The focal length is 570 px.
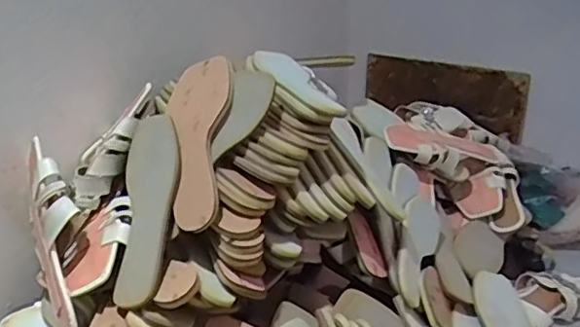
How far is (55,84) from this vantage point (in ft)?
2.31

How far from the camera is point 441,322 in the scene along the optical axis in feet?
2.46

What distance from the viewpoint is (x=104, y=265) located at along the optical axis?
61.4 centimetres

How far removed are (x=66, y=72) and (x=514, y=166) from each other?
0.74 metres

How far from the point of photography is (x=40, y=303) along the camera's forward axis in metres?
0.70

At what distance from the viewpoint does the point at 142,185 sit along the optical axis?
0.67 m

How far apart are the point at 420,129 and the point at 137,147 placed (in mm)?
480

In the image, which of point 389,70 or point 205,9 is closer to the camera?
point 205,9

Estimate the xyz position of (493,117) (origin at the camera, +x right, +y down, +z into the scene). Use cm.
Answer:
(43.1, -9.8, 120.6)

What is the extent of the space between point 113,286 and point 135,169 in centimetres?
14.3

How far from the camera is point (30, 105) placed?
0.68 m

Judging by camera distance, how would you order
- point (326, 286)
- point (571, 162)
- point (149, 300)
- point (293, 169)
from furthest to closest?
point (571, 162) > point (326, 286) > point (293, 169) > point (149, 300)

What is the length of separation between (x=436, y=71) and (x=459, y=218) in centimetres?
29.7

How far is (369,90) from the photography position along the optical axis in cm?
131.3

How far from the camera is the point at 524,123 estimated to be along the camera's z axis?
41.90 inches

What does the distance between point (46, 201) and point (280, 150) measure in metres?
0.27

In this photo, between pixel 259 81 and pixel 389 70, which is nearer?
pixel 259 81

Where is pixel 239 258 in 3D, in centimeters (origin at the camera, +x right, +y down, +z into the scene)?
(-5.4, 10.3, 62.0)

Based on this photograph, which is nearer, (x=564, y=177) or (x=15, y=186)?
(x=15, y=186)

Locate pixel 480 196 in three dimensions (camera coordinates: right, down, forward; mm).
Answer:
(320, 55, 959)

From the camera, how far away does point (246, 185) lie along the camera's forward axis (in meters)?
0.65

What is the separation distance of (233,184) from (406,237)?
282 millimetres

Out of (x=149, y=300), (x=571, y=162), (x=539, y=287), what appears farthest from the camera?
(x=571, y=162)
